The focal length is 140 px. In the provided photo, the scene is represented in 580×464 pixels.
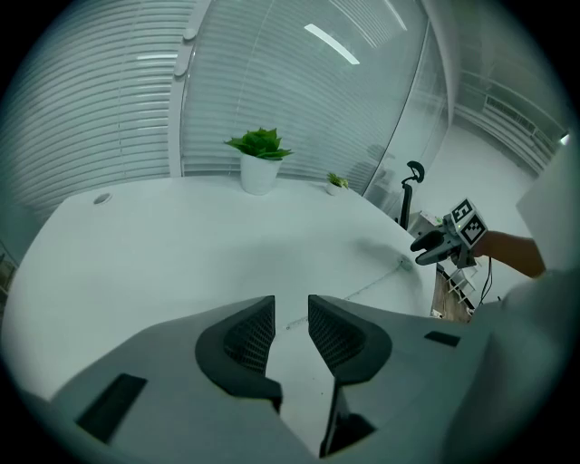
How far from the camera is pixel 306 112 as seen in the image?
1.314 ft

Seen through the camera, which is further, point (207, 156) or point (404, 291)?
point (207, 156)

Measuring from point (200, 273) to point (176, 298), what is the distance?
0.04 metres

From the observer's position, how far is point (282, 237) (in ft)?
0.84

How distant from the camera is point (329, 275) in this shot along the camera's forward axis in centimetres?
22.0

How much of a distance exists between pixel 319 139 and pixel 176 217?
1.866 ft

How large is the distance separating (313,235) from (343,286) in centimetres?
12.3

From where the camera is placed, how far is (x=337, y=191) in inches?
20.26

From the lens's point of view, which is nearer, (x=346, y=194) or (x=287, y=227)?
(x=287, y=227)

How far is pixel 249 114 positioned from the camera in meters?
0.33

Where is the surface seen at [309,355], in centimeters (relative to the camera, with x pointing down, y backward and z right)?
(13.9, -12.2, 2.1)

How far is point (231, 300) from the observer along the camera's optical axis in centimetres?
14.7

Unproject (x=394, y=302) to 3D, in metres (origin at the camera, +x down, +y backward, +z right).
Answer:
(0.136, -0.209, 0.200)

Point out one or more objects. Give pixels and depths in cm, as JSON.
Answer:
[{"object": "tape", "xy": [357, 288], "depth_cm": 21.4}]

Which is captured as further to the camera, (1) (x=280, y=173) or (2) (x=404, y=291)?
(1) (x=280, y=173)

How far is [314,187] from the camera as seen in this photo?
543 mm

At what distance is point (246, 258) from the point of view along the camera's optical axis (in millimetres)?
198

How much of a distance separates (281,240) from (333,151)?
556 millimetres
